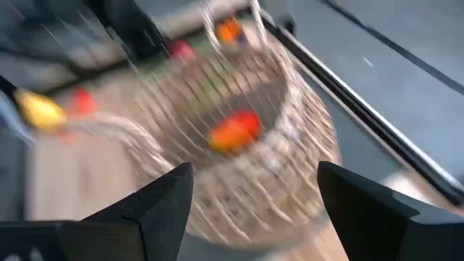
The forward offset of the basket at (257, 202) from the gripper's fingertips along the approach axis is 5.2 in.
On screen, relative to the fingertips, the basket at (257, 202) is lower.
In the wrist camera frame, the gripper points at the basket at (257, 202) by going down.
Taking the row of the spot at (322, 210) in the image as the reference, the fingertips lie above it.
